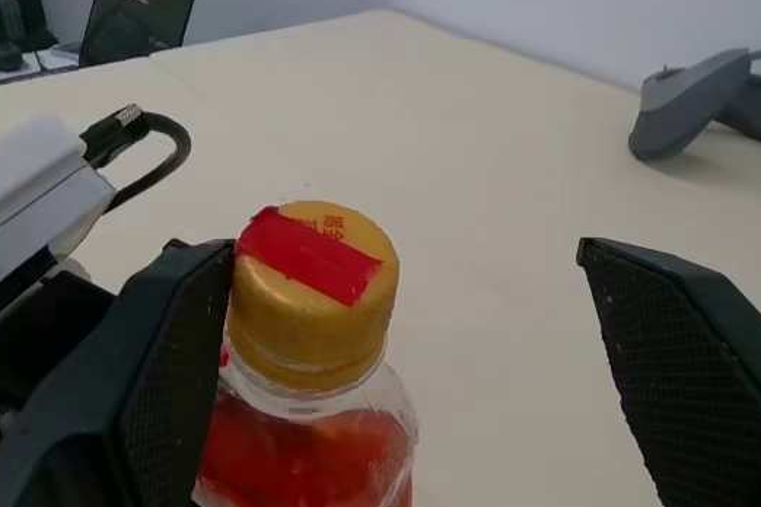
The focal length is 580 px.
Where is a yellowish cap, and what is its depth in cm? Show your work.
Location: (308, 341)
Edges: (234, 284), (393, 308)
Apparent size = sqrt((393 - 234)**2 + (308 - 284)**2) = 161 px
Actual size ~ 2.9 cm
Distance from the camera = focal length * actual size / apparent size = 580 * 2.9 / 161 = 10.4 cm
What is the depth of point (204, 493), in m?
0.12
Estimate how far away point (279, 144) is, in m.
0.51
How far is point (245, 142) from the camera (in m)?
0.52
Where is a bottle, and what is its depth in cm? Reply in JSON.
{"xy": [308, 453], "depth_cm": 11.0}
